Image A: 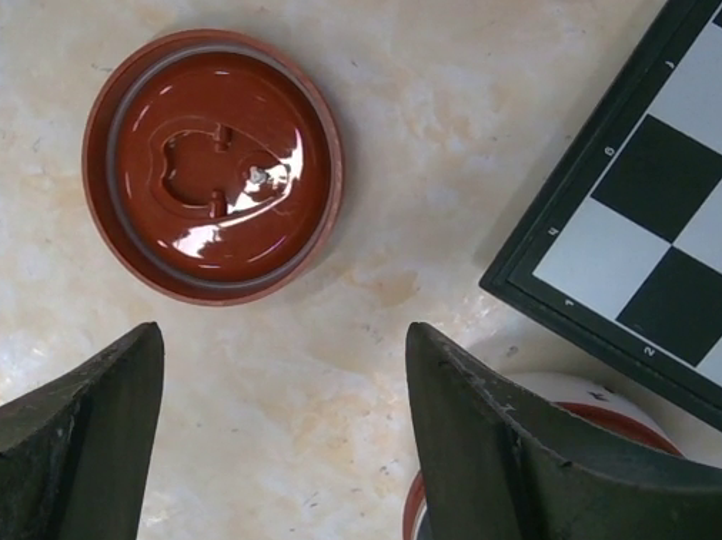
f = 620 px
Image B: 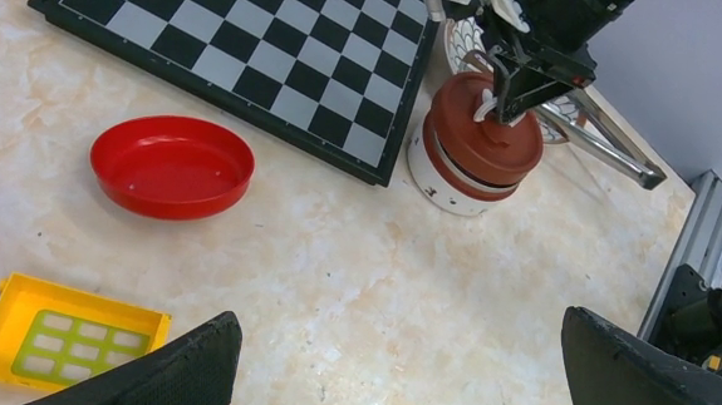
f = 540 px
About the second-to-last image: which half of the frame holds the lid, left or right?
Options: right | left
left
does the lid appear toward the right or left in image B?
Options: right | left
right
